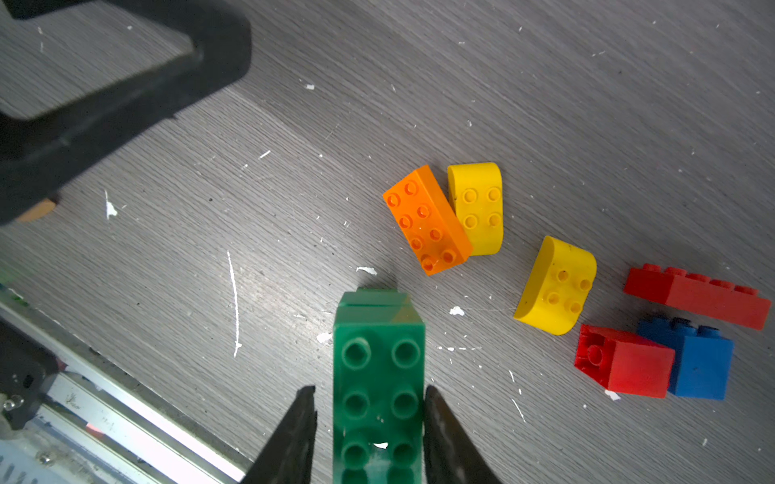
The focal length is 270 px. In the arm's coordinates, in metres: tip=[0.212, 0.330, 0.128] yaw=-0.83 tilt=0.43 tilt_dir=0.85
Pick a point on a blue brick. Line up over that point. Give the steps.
Blue brick: at (690, 385)
Where the gripper would land: (375, 399)
Error right in the image ≈ 0.200 m
Error up in the image ≈ -0.036 m, after correcting for the viewing angle (in raw pixels, the point is above the landing spot)
Image right, in the arm's axes = (cos(yaw), sin(yaw)) = (cos(-0.83), sin(-0.83)) = (0.675, -0.738)
Image up, in the arm's axes = (-sin(yaw), cos(yaw)) = (0.738, 0.675)
Move = error right · image right + error up · image up = 0.200 · (0.675, -0.738) + (-0.036) · (0.738, 0.675) = (0.108, -0.172) m
New position = tip + move = (0.212, 0.330) + (0.108, -0.172) = (0.320, 0.158) m
Length of the move = √(0.108² + (-0.172)²) = 0.203 m
Lined up before moving (within 0.02 m)? 0.203 ≥ 0.02, so no
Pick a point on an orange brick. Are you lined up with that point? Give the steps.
Orange brick: at (415, 200)
Where the gripper would land: (375, 399)
Error right in the image ≈ 0.021 m
Error up in the image ≈ 0.075 m
Image right, in the arm's axes = (cos(yaw), sin(yaw)) = (cos(-0.83), sin(-0.83)) = (0.675, -0.738)
Image up, in the arm's axes = (-sin(yaw), cos(yaw)) = (0.738, 0.675)
Move = error right · image right + error up · image up = 0.021 · (0.675, -0.738) + 0.075 · (0.738, 0.675) = (0.070, 0.035) m
New position = tip + move = (0.212, 0.330) + (0.070, 0.035) = (0.282, 0.365) m
Length of the move = √(0.070² + 0.035²) = 0.078 m
Lined up (within 0.02 m)? 0.078 ≥ 0.02, so no
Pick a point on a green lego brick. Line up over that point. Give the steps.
Green lego brick: at (378, 333)
Where the gripper would land: (375, 399)
Error right in the image ≈ 0.000 m
Error up in the image ≈ 0.024 m
Image right, in the arm's axes = (cos(yaw), sin(yaw)) = (cos(-0.83), sin(-0.83)) = (0.675, -0.738)
Image up, in the arm's axes = (-sin(yaw), cos(yaw)) = (0.738, 0.675)
Move = error right · image right + error up · image up = 0.000 · (0.675, -0.738) + 0.024 · (0.738, 0.675) = (0.018, 0.016) m
New position = tip + move = (0.212, 0.330) + (0.018, 0.016) = (0.230, 0.346) m
Length of the move = √(0.018² + 0.016²) = 0.024 m
Lined up before moving (within 0.02 m)? 0.024 ≥ 0.02, so no
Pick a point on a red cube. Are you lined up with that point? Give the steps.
Red cube: at (625, 361)
Where the gripper would land: (375, 399)
Error right in the image ≈ 0.159 m
Error up in the image ≈ -0.021 m, after correcting for the viewing angle (in raw pixels, the point is above the landing spot)
Image right, in the arm's axes = (cos(yaw), sin(yaw)) = (cos(-0.83), sin(-0.83)) = (0.675, -0.738)
Image up, in the arm's axes = (-sin(yaw), cos(yaw)) = (0.738, 0.675)
Move = error right · image right + error up · image up = 0.159 · (0.675, -0.738) + (-0.021) · (0.738, 0.675) = (0.092, -0.132) m
New position = tip + move = (0.212, 0.330) + (0.092, -0.132) = (0.304, 0.198) m
Length of the move = √(0.092² + (-0.132)²) = 0.161 m
Lined up (within 0.02 m)? 0.161 ≥ 0.02, so no
